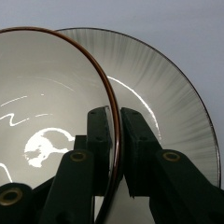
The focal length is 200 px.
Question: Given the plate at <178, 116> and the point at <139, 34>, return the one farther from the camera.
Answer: Between the plate at <178, 116> and the point at <139, 34>, the greater distance from the camera belongs to the point at <139, 34>.

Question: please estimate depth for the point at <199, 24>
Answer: The scene depth at the point at <199, 24> is 0.167 m.

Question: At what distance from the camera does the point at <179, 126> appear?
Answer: The point at <179, 126> sits 0.130 m from the camera.

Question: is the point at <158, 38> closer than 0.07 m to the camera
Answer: Nope

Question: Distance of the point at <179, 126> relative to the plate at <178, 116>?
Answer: The distance of the plate at <178, 116> from the point at <179, 126> is about 0.006 m.

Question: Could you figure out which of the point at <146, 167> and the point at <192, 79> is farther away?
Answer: Comparing the point at <146, 167> with the point at <192, 79>, the object at greater depth is the point at <192, 79>.

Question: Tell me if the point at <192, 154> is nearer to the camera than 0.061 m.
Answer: Nope

